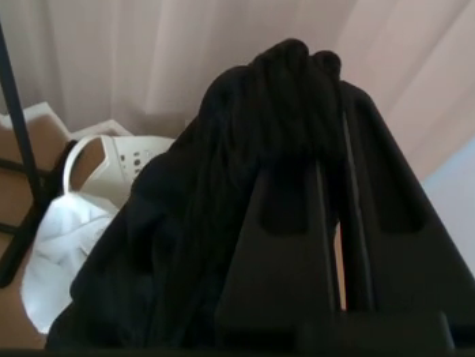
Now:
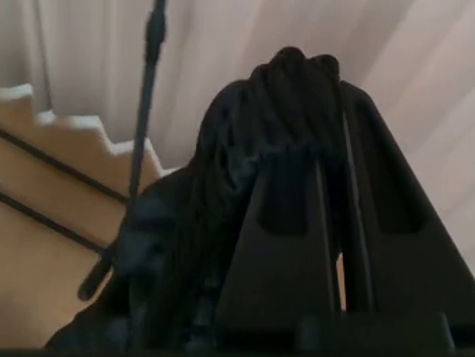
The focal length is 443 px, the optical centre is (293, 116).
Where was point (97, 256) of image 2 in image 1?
[8, 237]
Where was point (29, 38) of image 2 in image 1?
out of view
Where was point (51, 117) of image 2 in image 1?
out of view
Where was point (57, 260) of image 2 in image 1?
out of view
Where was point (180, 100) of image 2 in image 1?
[62, 39]
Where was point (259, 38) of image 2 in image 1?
out of view
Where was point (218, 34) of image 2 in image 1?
out of view
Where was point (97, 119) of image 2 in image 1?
out of view
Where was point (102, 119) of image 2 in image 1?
out of view
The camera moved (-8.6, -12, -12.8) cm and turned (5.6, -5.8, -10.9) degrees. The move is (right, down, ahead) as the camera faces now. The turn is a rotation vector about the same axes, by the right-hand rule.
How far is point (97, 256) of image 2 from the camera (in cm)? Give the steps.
Match in image 1: (8, 237)
Lens distortion: too large to triangulate
Depth by eye: about 121.2 cm
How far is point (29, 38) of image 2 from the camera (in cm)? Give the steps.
Match in image 1: out of view, so can't triangulate
Depth by eye: about 116.9 cm
